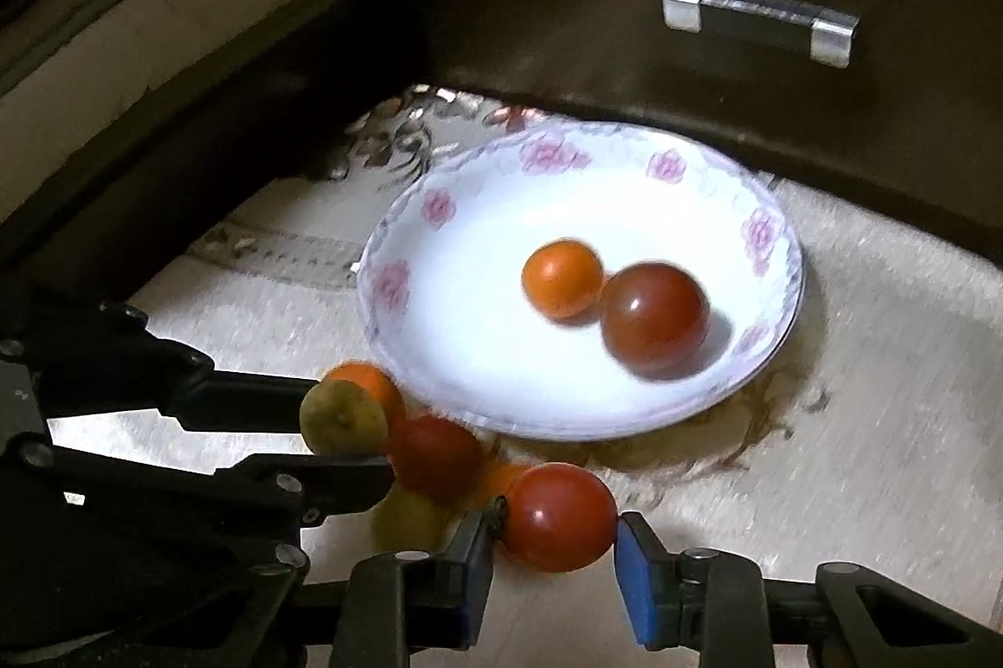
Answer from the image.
Q: Would nudging the camera rightward bring the dark red tomato at pixel (657, 318) closer to the middle of the view?
A: Yes.
Q: If you packed items into a bag while scanning the picture left to right, would the small orange fruit at pixel (563, 279) go in after the silver handle at pixel (761, 20)?
A: No.
Q: Is the brownish-green fruit at pixel (341, 418) the wrong answer to 'which is more to the left in this image, the brownish-green fruit at pixel (341, 418) or the silver handle at pixel (761, 20)?'
A: No.
Q: Starting at the small orange fruit at pixel (563, 279) in the picture, which horizontal direction leads away from the brownish-green fruit at pixel (341, 418), right or left?
A: Right.
Q: Discarding the one that sits lower in the picture, which of the brownish-green fruit at pixel (341, 418) or the small orange fruit at pixel (563, 279) is kept?
A: The small orange fruit.
